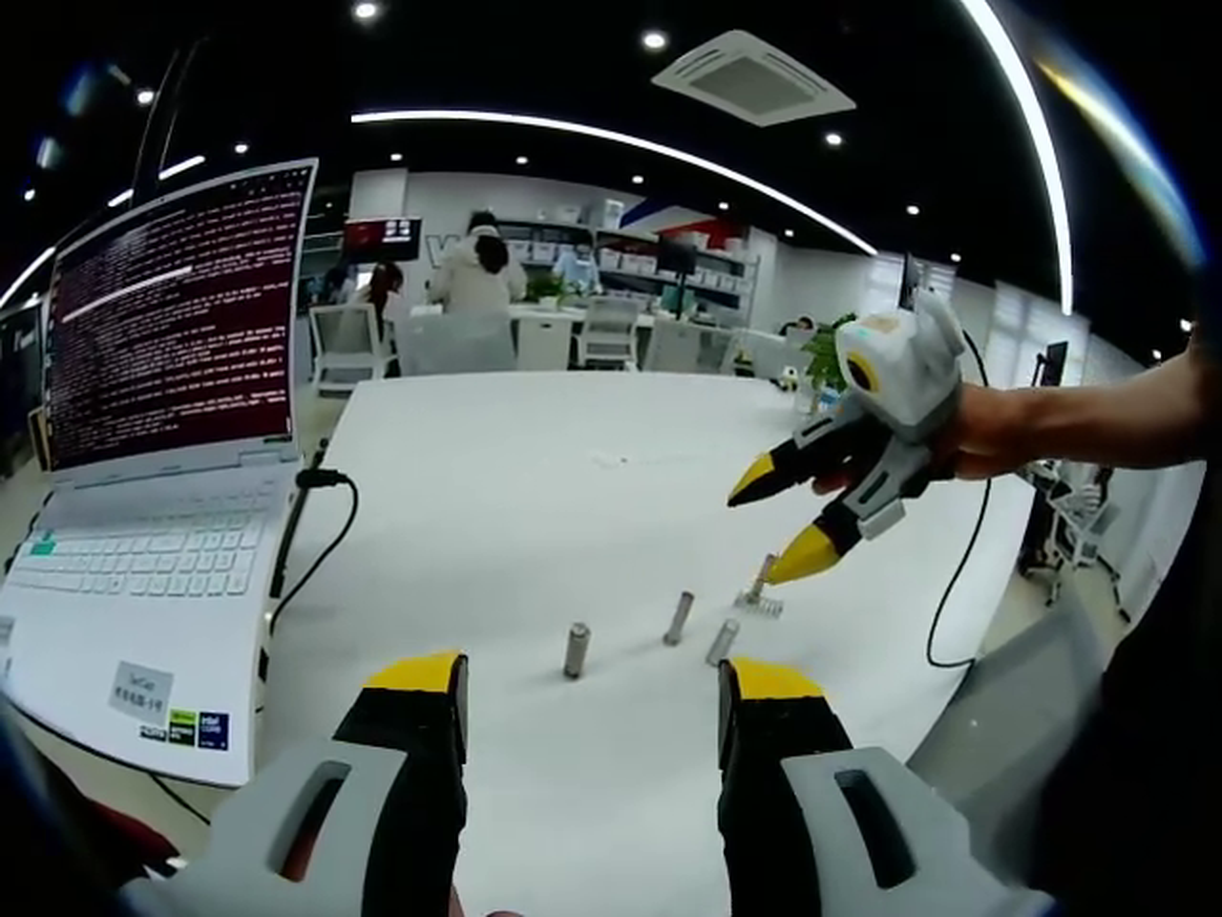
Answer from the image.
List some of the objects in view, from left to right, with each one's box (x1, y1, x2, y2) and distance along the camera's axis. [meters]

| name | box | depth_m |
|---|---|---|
| white office chair | [309, 304, 393, 394] | 2.006 |
| black computer monitor | [344, 218, 422, 264] | 2.507 |
| white office chair | [395, 313, 516, 376] | 1.222 |
| white office chair | [517, 317, 573, 371] | 2.965 |
| green potted plant | [527, 271, 565, 304] | 3.514 |
| silver metal cylinder | [563, 623, 592, 678] | 0.274 |
| white office chair | [577, 296, 642, 371] | 3.117 |
| white office chair | [643, 317, 701, 374] | 3.267 |
| black computer monitor | [657, 237, 697, 277] | 4.015 |
| silver metal cylinder | [706, 619, 739, 667] | 0.344 |
| green potted plant | [802, 313, 855, 394] | 0.894 |
| black computer monitor | [897, 254, 920, 311] | 1.500 |

